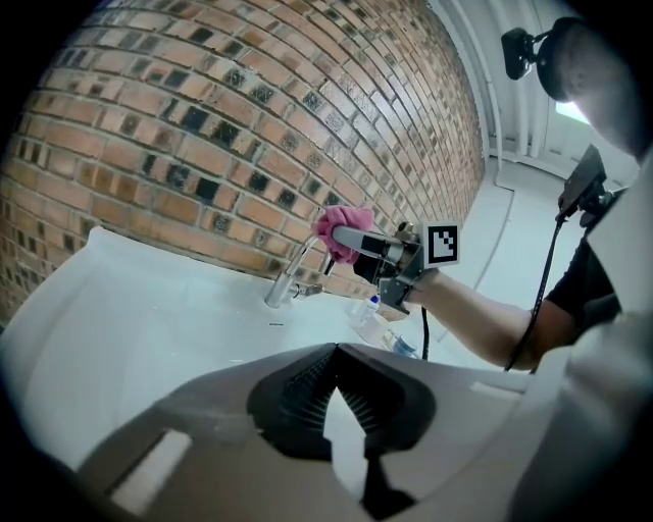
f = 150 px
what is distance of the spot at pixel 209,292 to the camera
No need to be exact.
308 millimeters
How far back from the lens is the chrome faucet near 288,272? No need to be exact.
390 millimeters
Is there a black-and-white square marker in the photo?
Yes, there is.
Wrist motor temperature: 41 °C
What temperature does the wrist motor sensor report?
The wrist motor sensor reports 41 °C.
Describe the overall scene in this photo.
A person is working at a white sink set against a tiled wall in brown and dark tones. A hand-held device with a black-and-white square marker is holding a pink cloth near the tap. Parts of the camera's own gripper fill the bottom of the view.
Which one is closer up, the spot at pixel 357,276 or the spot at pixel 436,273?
the spot at pixel 436,273
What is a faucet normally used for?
It is used to turn a flow of water on and off and direct it.
